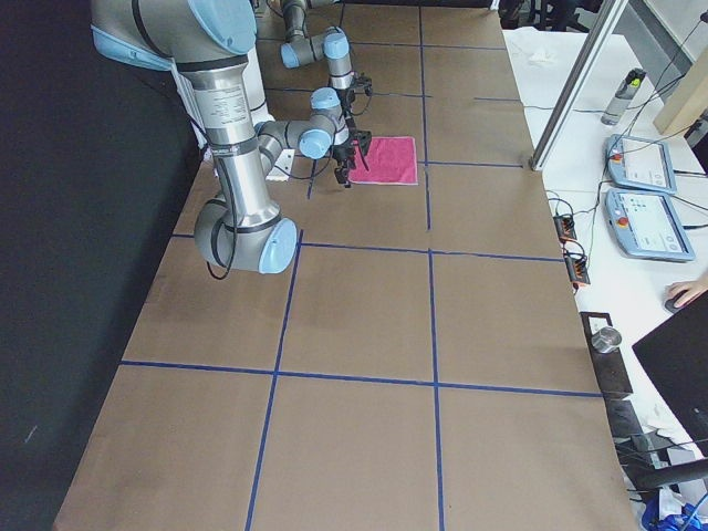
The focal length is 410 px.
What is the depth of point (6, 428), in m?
0.806
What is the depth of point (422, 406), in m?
0.975
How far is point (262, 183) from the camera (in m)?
0.778
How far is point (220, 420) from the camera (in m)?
0.956
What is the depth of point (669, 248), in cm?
133.4
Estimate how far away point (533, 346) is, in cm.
106.0
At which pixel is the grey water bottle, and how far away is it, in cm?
(630, 85), 162.6 cm
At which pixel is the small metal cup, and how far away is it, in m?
(605, 340), 1.079 m
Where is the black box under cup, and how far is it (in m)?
(612, 376), 1.053 m
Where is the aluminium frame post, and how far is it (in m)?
(611, 17), 1.014 m
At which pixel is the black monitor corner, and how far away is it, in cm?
(675, 354), 87.9 cm
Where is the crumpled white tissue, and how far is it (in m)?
(541, 55), 2.039 m
